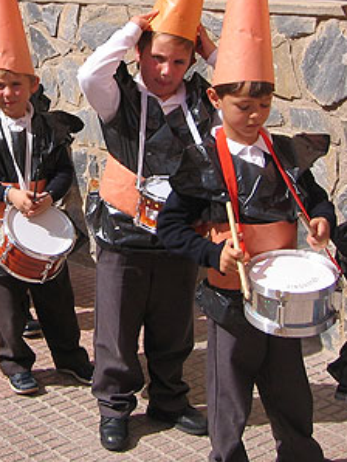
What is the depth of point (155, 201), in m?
3.857
